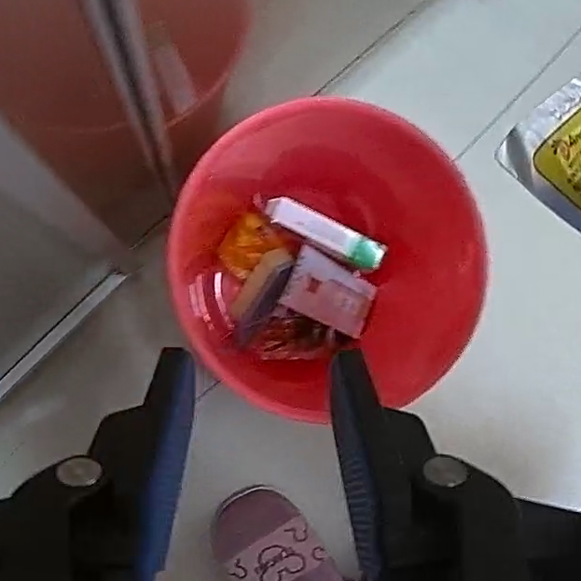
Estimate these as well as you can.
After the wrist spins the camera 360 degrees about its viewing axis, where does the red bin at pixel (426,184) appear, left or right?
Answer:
Right.
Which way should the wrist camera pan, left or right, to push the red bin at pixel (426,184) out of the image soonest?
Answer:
Left.
